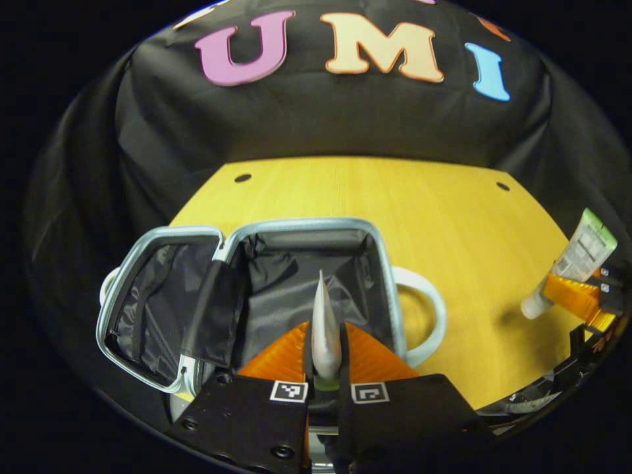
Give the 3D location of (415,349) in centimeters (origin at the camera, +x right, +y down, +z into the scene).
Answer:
(10.7, 14.0, 18.1)

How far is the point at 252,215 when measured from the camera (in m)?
0.459

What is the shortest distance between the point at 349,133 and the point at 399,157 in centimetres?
18.2

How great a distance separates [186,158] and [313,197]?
54.1cm

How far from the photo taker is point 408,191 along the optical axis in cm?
48.7

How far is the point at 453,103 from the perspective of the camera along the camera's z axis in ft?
1.295

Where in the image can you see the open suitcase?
[306, 227]

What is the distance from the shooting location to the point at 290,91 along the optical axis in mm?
447

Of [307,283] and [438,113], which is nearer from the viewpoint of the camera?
[307,283]

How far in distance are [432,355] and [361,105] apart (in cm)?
65.8

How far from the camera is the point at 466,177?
0.534 meters

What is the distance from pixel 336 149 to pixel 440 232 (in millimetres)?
422

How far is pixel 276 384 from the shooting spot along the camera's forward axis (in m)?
0.064

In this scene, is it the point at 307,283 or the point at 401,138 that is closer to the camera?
the point at 307,283

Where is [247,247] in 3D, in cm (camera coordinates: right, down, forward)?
(-11.0, 2.0, 32.7)

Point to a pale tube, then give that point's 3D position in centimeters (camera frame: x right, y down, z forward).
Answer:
[324,322], at (0.4, 5.4, 10.8)

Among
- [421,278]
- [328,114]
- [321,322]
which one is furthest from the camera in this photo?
[328,114]

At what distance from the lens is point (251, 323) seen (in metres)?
0.256

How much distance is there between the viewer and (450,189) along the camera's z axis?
1.594ft
